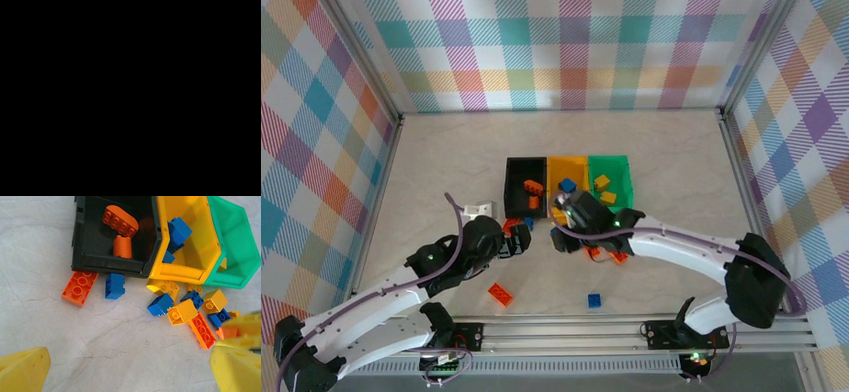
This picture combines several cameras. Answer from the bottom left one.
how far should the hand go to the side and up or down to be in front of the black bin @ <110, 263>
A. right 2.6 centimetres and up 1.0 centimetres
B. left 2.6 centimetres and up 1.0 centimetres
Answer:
B.
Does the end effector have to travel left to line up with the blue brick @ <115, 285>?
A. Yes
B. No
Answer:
A.
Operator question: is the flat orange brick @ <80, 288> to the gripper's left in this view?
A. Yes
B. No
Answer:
A.
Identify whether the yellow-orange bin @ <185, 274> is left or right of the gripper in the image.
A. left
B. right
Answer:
B.
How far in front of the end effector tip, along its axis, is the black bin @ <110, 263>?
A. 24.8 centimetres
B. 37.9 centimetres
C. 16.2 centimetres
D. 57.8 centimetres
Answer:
C.
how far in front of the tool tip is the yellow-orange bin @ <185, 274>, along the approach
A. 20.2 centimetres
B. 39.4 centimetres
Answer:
A.
